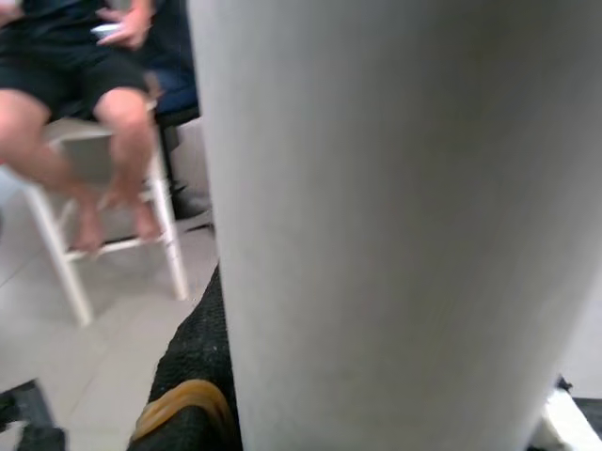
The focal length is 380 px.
I want to know how far point x=536, y=70 is from the camera.
A) 0.023 m
B) 0.039 m
C) 0.105 m
D) 0.064 m
B
From the camera's point of view, which is nearer: the person near x=86, y=104 or point x=238, y=429?
A) point x=238, y=429
B) the person near x=86, y=104
A
Range to point x=337, y=390?
A) 0.084 m
B) 0.024 m
C) 0.037 m
D) 0.055 m
D
Distance from camera: which is greater, point x=51, y=166 or point x=530, y=221?
A) point x=51, y=166
B) point x=530, y=221
A
What's the depth to point x=419, y=299?
A) 0.048 m
B) 0.025 m
A
I'd like the distance from the camera to point x=90, y=36.
A) 0.449 m
B) 0.892 m
C) 1.774 m
B
